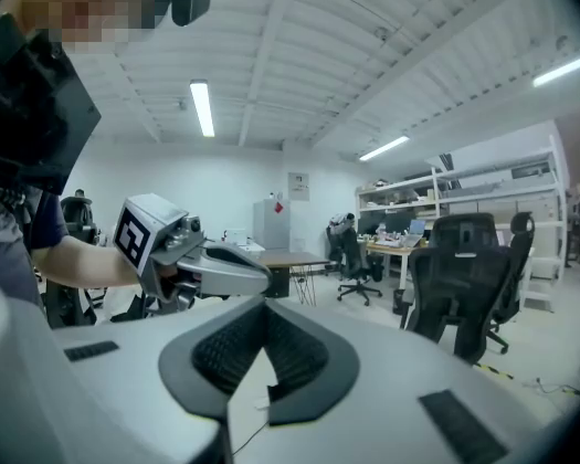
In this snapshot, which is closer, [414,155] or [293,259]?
[293,259]

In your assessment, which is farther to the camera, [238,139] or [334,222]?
[238,139]

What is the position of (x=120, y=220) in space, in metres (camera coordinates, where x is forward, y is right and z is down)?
(0.135, -0.193, -0.007)

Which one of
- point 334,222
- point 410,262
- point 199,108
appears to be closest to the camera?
point 410,262

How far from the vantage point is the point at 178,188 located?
8.854 feet

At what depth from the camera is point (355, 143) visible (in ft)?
11.002

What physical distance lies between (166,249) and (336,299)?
261.7 cm

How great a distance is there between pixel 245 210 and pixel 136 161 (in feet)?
8.343

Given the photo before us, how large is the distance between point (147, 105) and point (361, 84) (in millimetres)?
3213

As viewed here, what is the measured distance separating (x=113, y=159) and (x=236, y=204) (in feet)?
9.604

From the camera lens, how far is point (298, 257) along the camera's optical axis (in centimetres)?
183.9

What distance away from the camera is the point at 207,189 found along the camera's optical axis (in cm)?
290.7

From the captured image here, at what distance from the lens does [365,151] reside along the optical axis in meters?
3.802

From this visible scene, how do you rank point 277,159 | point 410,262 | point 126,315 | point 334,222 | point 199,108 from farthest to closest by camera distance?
point 277,159 > point 334,222 > point 199,108 > point 126,315 > point 410,262

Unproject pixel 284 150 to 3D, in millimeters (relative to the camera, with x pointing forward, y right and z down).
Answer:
(3310, -86, -1734)

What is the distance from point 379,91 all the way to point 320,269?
3.380 m

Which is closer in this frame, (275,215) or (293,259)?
(293,259)

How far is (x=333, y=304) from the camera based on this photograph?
7.523ft

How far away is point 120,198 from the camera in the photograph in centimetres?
225.3

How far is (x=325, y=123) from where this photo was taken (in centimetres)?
267.9

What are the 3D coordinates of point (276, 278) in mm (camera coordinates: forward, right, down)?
(2472, -188, 703)

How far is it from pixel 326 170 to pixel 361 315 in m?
2.980

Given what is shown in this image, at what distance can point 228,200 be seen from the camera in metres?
3.073
